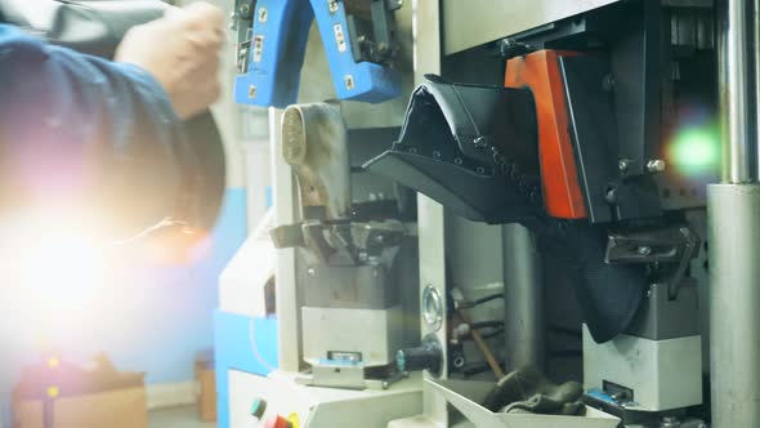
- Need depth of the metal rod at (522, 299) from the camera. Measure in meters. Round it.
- approximately 1.60 meters
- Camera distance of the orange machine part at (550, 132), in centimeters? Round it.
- approximately 135 centimeters
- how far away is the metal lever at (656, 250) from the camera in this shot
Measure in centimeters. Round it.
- approximately 133 centimeters
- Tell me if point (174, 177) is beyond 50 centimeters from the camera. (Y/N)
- Y
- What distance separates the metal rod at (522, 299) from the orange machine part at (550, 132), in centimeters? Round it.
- approximately 33 centimeters
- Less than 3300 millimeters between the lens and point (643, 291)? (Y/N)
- Y
